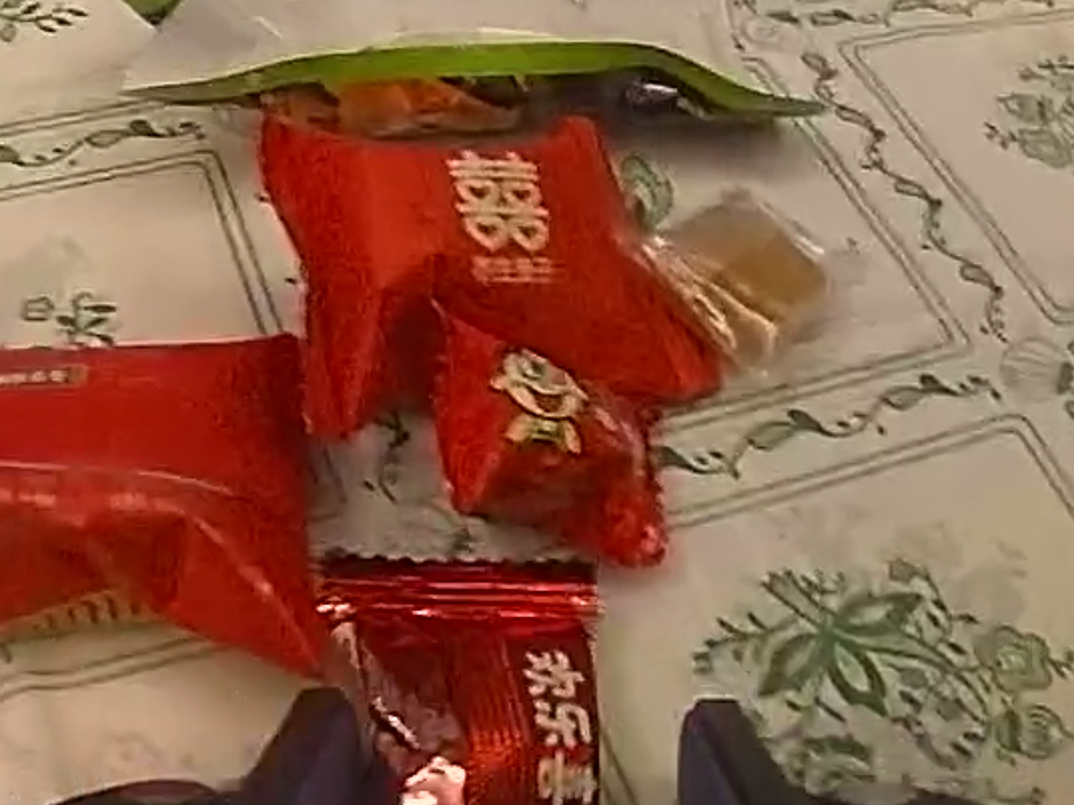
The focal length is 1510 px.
Q: If a portrait-mode effect kept the foreground crisp and blurred the background, which of the big red packet at 57,505 or the silver-green pouch would end up blurrier?
A: the silver-green pouch
Q: If you read the image row by row starting at the bottom edge, which of the silver-green pouch or the small red candy at 548,435 comes up first?
A: the small red candy
Q: Suppose the big red packet at 57,505 is rotated so it points at the silver-green pouch. Does it then point left or right in the camera's view?
A: right
Q: If the gripper ignored the item closer to the image's bottom edge, which of the small red candy at 548,435 or the silver-green pouch would it pick?
A: the silver-green pouch
Q: Does moving the big red packet at 57,505 rightward, as the camera sees it, eat into the gap between it and the silver-green pouch?
A: yes
Q: If the silver-green pouch is ranked as less distant from the camera than the big red packet at 57,505, is that ranking wrong or correct?
A: wrong
